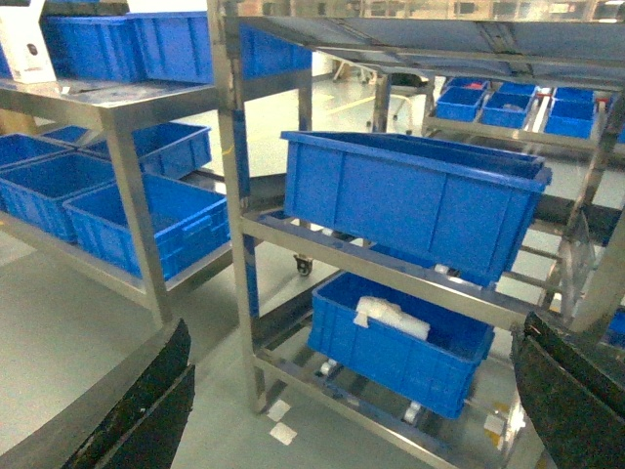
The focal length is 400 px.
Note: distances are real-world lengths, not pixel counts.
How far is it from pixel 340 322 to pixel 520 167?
0.559 meters

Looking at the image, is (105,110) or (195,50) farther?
(195,50)

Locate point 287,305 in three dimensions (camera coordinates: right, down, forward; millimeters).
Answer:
(-108, 189, 1209)

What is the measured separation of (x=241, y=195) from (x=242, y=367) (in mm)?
764

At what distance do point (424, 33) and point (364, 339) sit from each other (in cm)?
67.1

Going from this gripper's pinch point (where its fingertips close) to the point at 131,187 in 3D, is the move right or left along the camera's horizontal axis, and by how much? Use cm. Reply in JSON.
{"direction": "left", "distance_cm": 44.5}

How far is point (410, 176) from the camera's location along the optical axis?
67.2cm

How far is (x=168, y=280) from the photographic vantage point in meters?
1.123

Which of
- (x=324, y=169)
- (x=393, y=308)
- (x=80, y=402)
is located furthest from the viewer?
(x=393, y=308)

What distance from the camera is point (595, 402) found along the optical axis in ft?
0.241

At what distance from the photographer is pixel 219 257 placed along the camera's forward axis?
124.9cm

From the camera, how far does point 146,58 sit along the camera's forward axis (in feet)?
3.773

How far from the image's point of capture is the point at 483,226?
24.91 inches

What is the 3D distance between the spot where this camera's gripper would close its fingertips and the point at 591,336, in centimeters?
59.3

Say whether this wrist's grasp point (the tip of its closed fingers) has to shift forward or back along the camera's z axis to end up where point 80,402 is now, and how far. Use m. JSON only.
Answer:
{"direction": "back", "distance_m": 0.029}

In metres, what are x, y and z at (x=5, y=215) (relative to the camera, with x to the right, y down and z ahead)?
(-1.183, -0.104, 1.462)

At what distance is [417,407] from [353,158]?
60.8 centimetres

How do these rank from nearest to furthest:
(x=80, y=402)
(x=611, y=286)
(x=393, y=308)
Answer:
(x=80, y=402)
(x=611, y=286)
(x=393, y=308)

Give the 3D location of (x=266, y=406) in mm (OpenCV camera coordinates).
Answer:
(-178, 513, 1236)

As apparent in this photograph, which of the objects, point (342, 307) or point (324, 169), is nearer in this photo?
point (324, 169)

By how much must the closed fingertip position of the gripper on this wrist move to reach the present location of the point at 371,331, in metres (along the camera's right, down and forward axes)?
(0.108, 0.191, 0.856)

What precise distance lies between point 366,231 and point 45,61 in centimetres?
113.9

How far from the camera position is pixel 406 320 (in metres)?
0.925

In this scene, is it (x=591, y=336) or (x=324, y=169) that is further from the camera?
(x=324, y=169)

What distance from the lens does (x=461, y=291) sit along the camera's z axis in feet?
2.078

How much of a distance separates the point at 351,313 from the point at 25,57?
1.181 m

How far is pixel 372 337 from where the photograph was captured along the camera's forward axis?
0.960m
